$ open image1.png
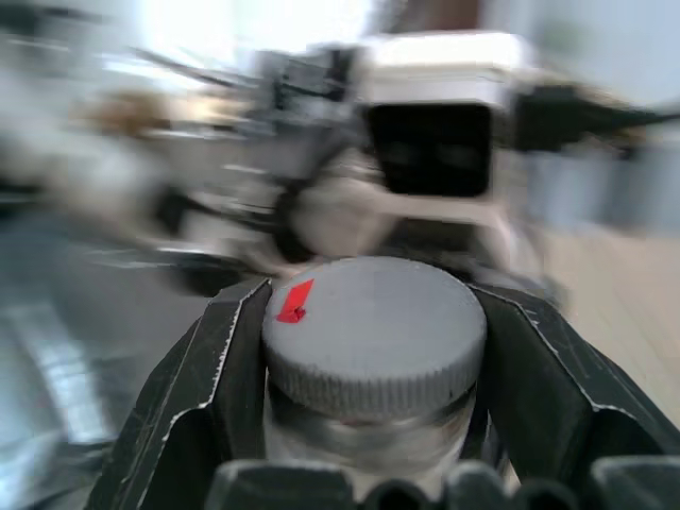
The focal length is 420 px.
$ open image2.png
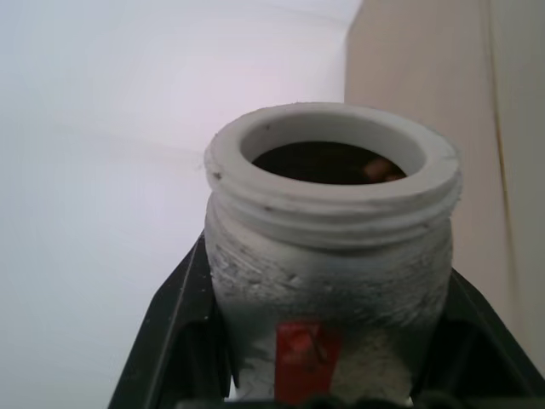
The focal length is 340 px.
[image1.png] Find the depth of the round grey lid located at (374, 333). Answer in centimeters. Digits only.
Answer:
8.2
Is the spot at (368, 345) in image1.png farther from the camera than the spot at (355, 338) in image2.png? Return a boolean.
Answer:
true
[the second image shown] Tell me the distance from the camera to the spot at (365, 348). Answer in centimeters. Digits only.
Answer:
5.8
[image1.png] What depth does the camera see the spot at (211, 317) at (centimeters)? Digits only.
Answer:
7.6
